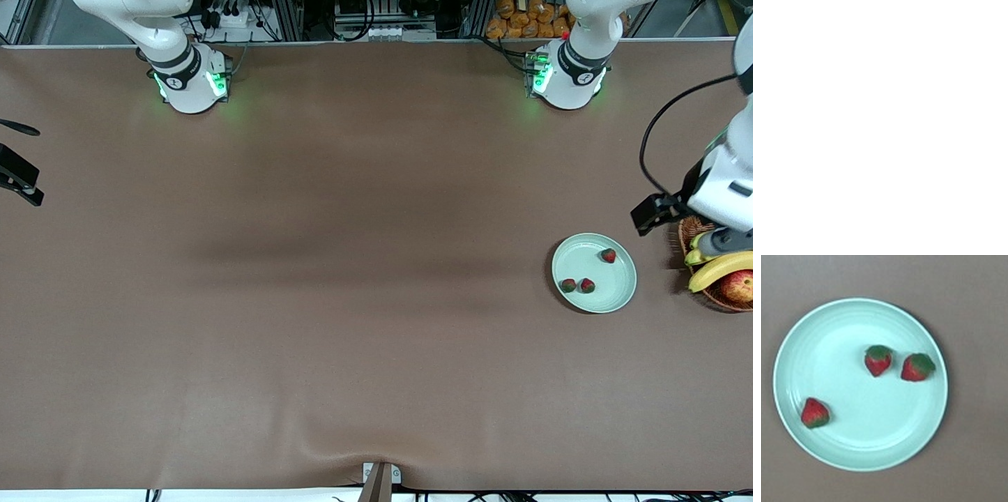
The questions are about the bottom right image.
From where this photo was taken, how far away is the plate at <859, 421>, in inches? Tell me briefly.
Looking through the camera, the plate at <859, 421> is about 22.7 inches away.

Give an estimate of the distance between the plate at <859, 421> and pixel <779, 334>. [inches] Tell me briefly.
From the plate at <859, 421> to pixel <779, 334> it is 5.5 inches.

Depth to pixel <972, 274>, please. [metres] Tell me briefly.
The depth of pixel <972, 274> is 0.535 metres.

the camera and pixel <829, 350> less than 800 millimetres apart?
yes

